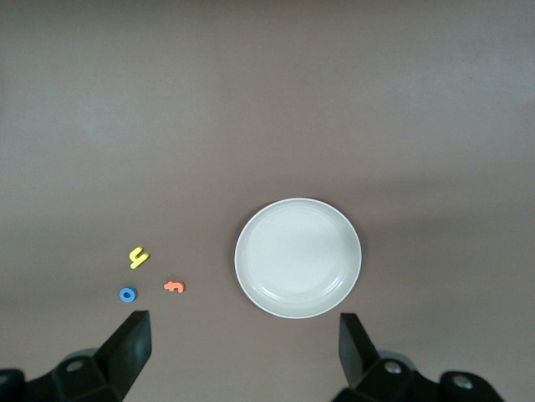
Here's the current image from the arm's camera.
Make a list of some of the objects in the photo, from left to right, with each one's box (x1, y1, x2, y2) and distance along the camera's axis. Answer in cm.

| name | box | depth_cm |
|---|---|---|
| blue ring | [120, 286, 137, 303] | 53.7 |
| orange toy letter | [163, 281, 186, 293] | 52.9 |
| white plate | [235, 198, 361, 318] | 52.6 |

